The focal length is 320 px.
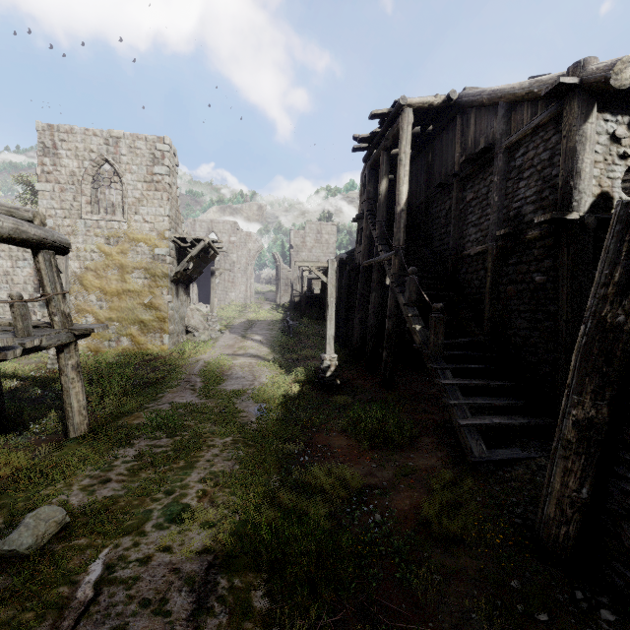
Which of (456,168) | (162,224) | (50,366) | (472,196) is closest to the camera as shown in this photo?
(472,196)

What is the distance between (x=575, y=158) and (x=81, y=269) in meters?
19.8

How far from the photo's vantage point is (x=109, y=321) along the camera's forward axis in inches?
644

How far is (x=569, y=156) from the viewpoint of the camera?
687 centimetres

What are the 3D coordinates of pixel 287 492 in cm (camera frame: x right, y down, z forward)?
(-46, 300, 531)

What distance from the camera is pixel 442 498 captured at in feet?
17.4

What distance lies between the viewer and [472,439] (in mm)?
6688

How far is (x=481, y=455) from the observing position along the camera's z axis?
6.42 m

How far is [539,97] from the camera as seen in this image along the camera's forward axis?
26.2ft

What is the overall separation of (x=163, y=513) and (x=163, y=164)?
1688cm

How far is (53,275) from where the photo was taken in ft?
23.9

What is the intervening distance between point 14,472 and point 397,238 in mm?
11796

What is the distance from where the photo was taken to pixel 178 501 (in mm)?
5156

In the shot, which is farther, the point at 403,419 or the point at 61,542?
the point at 403,419

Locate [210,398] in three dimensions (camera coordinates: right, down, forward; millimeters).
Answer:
(-3362, 2667, 10102)

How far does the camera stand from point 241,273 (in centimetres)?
4112

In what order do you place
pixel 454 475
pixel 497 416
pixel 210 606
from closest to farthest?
pixel 210 606
pixel 454 475
pixel 497 416

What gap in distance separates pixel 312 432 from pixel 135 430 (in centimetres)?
428

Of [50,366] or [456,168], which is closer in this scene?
[456,168]

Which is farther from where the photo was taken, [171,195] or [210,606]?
[171,195]

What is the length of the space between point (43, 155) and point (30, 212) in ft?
40.1

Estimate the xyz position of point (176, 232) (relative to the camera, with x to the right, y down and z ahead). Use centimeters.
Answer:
(-815, -484, 1856)

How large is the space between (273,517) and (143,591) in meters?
1.77
